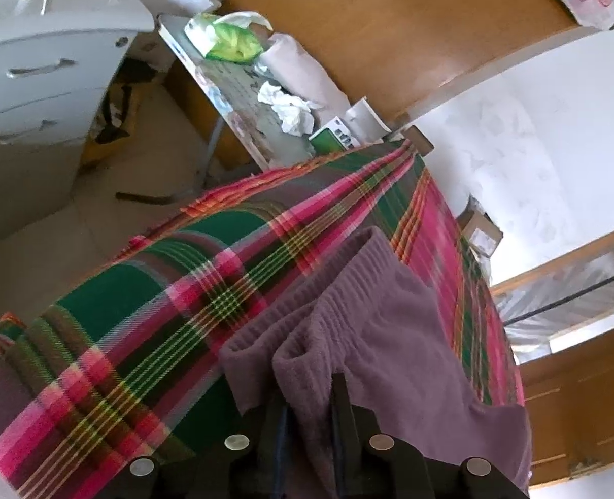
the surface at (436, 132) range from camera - 136.6 cm.
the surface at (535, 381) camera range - 153.9 cm.
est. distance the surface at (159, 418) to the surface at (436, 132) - 158.5 cm.
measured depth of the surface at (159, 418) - 8.5 cm.
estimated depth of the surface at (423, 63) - 78.6 cm.
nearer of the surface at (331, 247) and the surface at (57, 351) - The surface at (57, 351).
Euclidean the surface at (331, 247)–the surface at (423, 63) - 88.4 cm.
